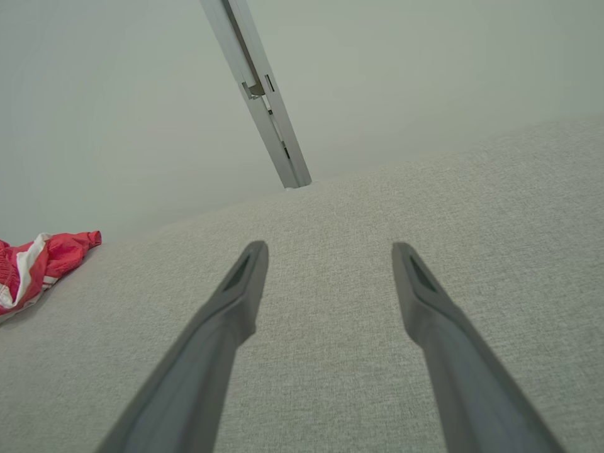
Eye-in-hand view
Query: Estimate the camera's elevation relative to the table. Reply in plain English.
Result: The camera is at 19.5 centimetres.
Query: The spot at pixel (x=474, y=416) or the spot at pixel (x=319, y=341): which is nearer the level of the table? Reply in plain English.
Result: It's the spot at pixel (x=319, y=341).
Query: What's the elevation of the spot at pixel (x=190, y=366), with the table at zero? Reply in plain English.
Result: It's 14.5 centimetres up.
